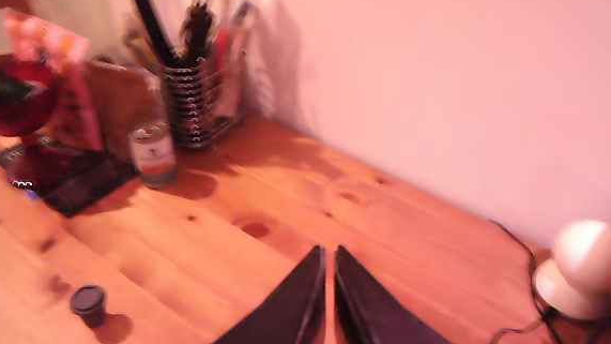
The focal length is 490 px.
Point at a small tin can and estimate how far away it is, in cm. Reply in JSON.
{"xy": [152, 151], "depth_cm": 66.7}
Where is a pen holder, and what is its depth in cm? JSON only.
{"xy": [191, 98], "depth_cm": 72.3}
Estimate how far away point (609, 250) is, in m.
0.514
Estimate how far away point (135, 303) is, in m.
0.565
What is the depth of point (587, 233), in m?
0.531
